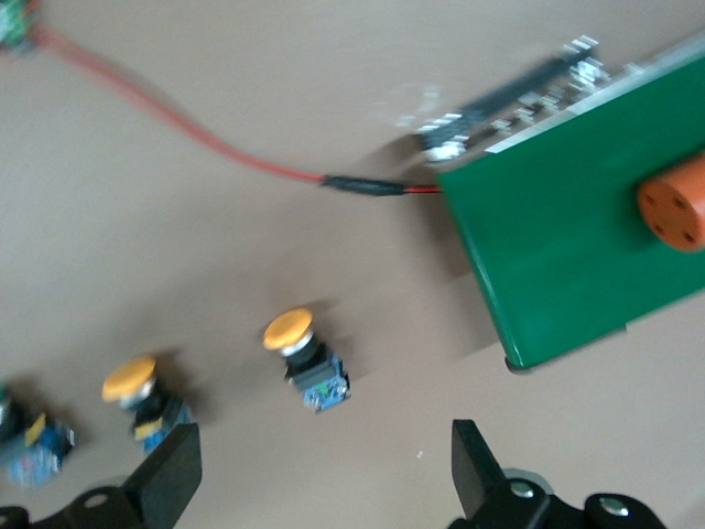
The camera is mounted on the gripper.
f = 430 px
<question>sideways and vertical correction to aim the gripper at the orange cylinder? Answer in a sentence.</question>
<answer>Shift 18.3 cm to the right and 9.4 cm up.</answer>
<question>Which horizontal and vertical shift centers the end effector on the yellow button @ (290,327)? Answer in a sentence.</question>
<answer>You'd go 3.8 cm to the left and 0.6 cm up.</answer>
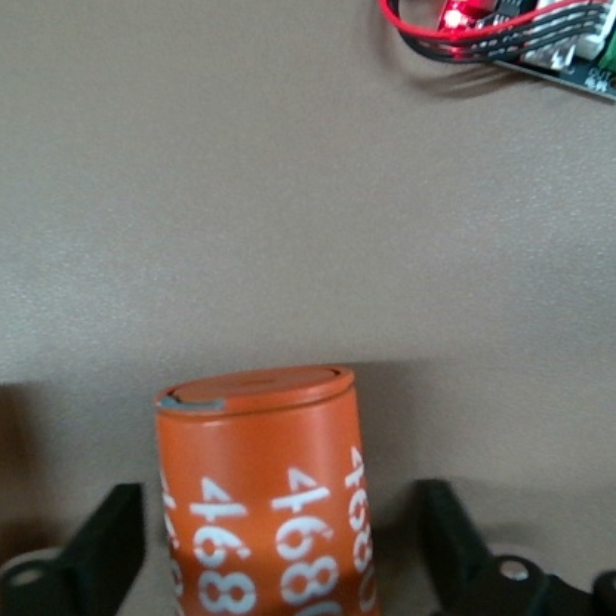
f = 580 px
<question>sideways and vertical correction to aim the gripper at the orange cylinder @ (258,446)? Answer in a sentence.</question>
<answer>Shift 0.2 cm to the left and 3.6 cm up.</answer>
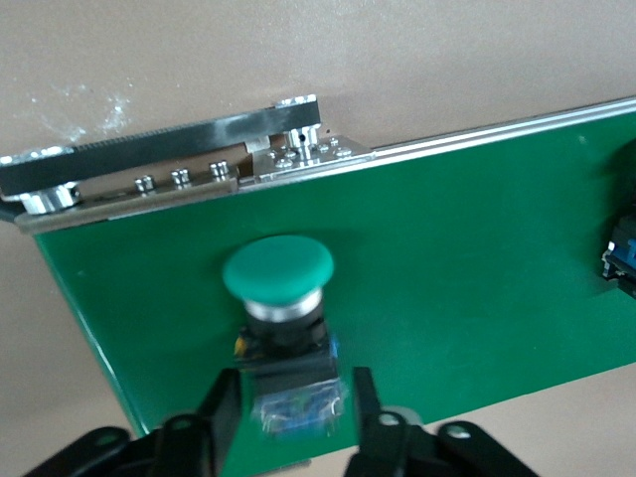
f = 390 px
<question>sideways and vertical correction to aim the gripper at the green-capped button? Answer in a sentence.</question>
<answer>Shift 0.7 cm to the left and 5.3 cm up.</answer>
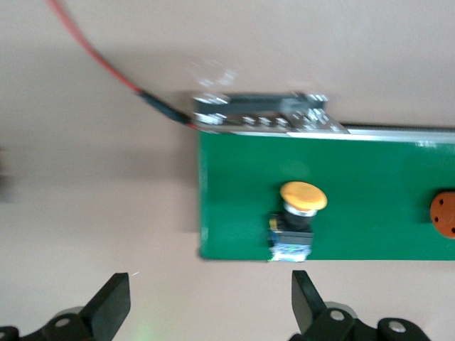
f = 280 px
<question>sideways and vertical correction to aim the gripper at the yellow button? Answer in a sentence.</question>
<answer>Shift 7.8 cm to the right and 3.3 cm up.</answer>
